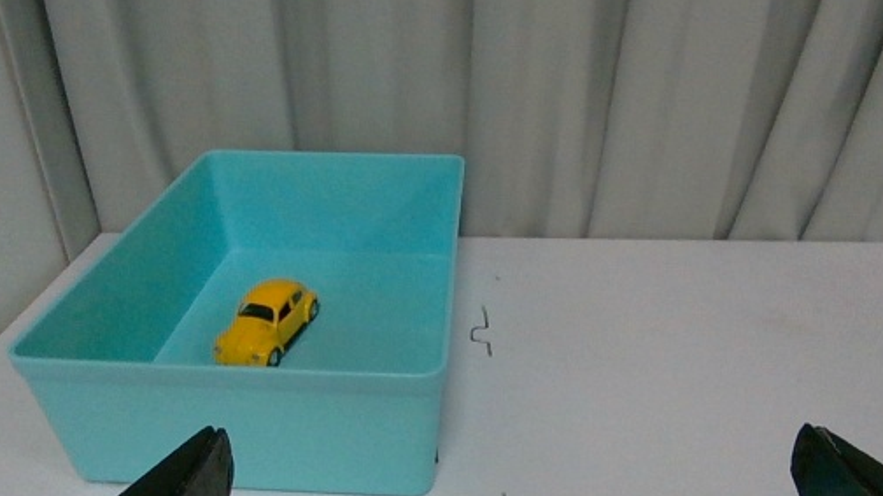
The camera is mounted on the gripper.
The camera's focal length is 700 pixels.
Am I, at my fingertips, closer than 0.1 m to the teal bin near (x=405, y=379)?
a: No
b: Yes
a: No
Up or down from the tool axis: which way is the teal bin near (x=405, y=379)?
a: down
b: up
a: down
